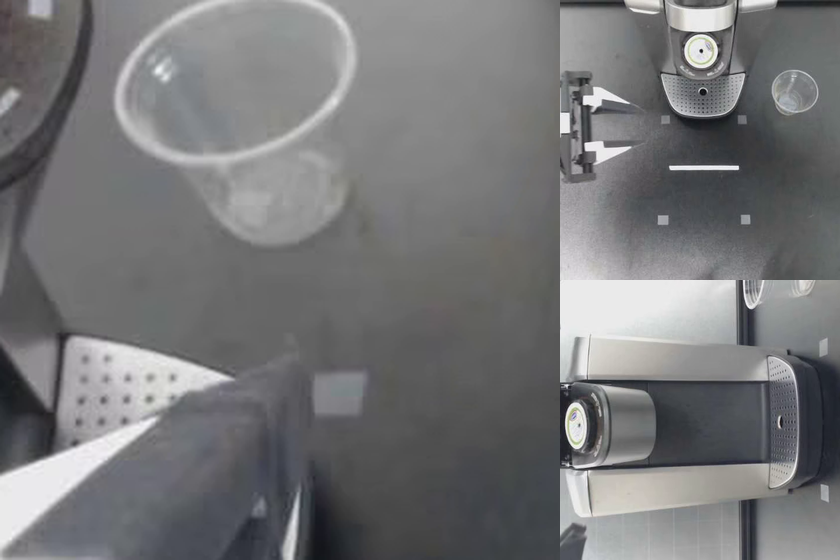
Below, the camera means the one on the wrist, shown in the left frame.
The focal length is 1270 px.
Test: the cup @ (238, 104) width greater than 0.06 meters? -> yes
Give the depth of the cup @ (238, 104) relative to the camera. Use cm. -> 53.2 centimeters
